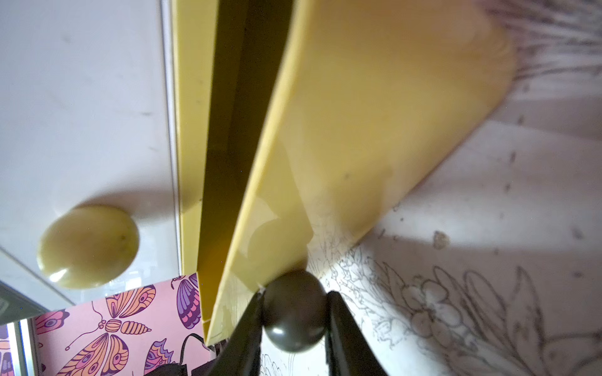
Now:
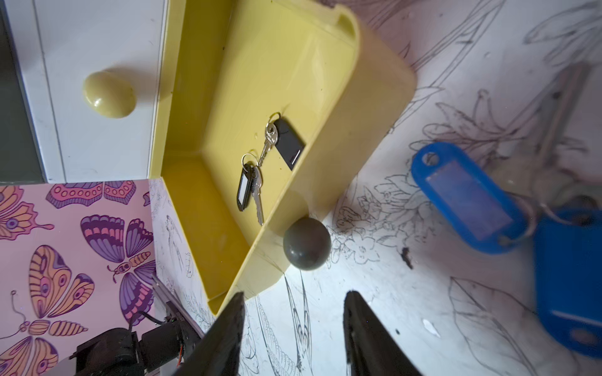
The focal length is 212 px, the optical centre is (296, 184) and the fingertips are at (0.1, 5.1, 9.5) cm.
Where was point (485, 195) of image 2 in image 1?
out of view
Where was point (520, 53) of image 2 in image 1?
out of view
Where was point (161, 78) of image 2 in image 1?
[180, 188]
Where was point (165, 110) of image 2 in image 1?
[194, 220]
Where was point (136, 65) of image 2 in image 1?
[131, 183]
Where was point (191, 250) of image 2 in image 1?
out of view
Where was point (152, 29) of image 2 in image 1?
[151, 128]
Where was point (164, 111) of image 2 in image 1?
[192, 221]
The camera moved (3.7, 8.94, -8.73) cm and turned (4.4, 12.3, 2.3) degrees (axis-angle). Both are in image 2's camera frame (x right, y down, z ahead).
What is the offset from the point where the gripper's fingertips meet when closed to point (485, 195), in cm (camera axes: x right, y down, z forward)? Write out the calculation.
Match in image 1: out of view, so can't triangulate
Depth ≈ 8.6 cm
Right of the camera = (x - centre x) * depth / focal length = (485 - 296) * 8.6 / 212 = 7.7 cm
Down from the camera = (y - centre y) * depth / focal length = (195 - 184) * 8.6 / 212 = 0.4 cm
Offset = (right, down, depth) - fingertips = (7.7, 0.4, 8.6) - (0.1, 5.1, 9.5) = (7.6, -4.7, -0.9) cm
Is that point where the fingertips would close? no
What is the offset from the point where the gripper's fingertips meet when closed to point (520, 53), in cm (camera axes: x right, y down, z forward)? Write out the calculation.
Match in image 1: out of view, so can't triangulate
Depth ≈ 8.1 cm
Right of the camera ≈ 8.7 cm
Down from the camera ≈ -4.7 cm
Offset = (right, down, depth) - fingertips = (8.7, -4.7, 8.1) - (0.1, 5.1, 9.5) = (8.6, -9.8, -1.4) cm
Is that point where the fingertips would close? no
